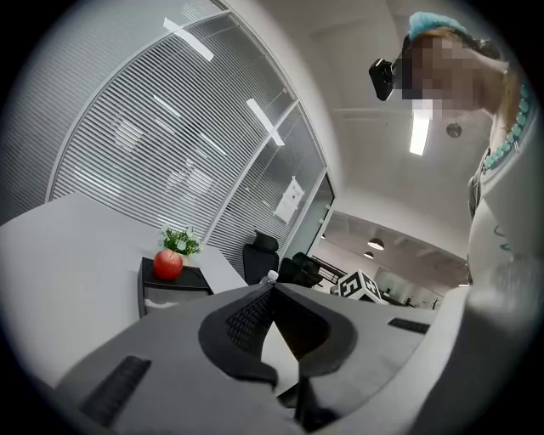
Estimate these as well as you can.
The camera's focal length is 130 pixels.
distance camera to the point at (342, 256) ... 4.5 m
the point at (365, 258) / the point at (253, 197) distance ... 5.0 m
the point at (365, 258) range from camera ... 4.1 m
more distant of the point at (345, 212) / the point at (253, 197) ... The point at (345, 212)
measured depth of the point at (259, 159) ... 1.1 m
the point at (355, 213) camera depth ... 2.4 m
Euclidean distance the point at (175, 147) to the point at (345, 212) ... 2.8 m
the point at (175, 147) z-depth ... 0.6 m
